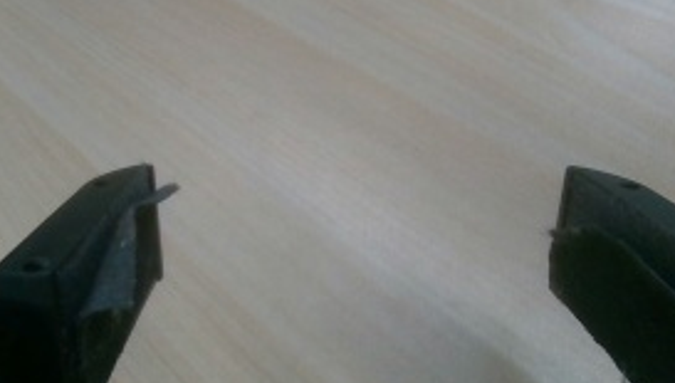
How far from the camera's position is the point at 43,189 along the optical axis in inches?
6.67

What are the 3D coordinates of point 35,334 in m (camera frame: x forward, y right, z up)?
(0.063, -0.036, -0.017)

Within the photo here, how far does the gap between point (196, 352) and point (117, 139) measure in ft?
0.257

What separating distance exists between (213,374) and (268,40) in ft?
0.374

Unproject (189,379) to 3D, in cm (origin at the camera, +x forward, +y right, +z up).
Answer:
(13.7, -3.8, -4.8)

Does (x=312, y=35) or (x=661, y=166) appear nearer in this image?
(x=661, y=166)

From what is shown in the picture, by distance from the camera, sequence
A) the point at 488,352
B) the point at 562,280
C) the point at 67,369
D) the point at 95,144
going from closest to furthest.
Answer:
the point at 67,369, the point at 562,280, the point at 488,352, the point at 95,144

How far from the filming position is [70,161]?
0.569 feet

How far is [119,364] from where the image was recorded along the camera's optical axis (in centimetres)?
13.9

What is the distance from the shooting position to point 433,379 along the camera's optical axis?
0.133 m

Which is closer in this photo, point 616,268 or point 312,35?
point 616,268

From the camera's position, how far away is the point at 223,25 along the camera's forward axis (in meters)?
0.196

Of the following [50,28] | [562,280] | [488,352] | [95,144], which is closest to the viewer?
[562,280]

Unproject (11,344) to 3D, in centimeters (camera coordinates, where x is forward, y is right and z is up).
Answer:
(6.4, -3.9, -1.9)

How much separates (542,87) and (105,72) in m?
0.151

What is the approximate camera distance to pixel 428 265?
146 mm

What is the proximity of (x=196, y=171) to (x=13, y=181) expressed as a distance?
64 mm

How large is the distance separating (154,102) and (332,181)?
0.071 metres

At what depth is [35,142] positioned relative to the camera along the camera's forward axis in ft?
0.587

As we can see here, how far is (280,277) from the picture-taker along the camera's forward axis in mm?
148

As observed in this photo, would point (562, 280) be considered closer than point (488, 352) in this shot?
Yes

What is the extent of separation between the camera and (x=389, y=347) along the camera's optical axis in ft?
0.449

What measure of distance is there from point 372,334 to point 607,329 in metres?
0.063
